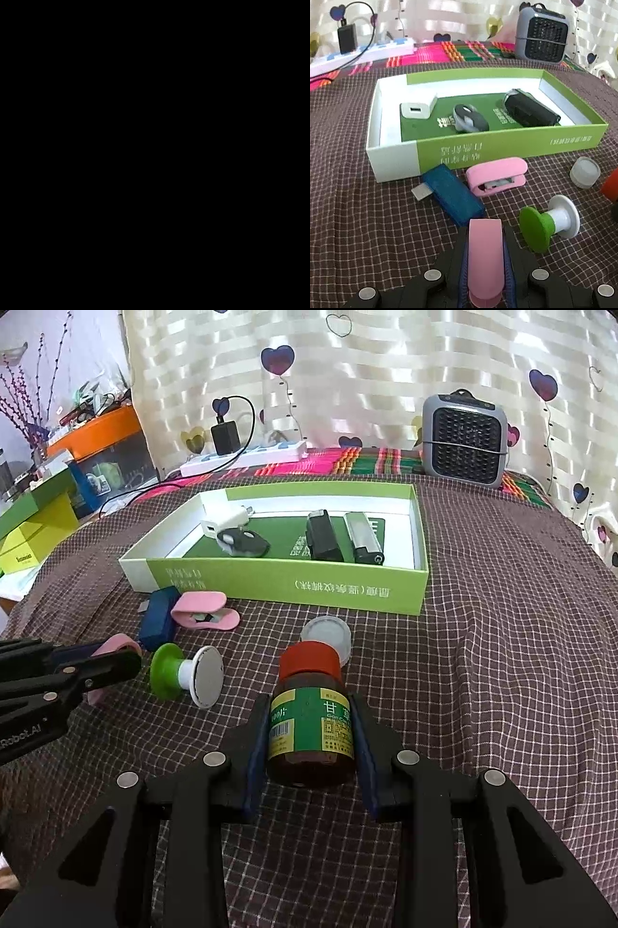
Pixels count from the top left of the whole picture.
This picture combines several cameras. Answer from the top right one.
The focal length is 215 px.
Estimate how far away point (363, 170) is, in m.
0.172
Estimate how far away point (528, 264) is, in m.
0.085
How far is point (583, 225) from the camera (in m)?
0.162
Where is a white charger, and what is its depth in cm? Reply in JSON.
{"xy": [417, 108], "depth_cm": 21.8}
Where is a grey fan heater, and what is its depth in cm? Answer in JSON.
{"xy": [541, 33], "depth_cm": 35.4}
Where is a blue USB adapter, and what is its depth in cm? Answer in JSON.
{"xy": [453, 195], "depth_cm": 15.1}
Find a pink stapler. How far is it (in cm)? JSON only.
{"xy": [497, 176], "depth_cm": 16.0}
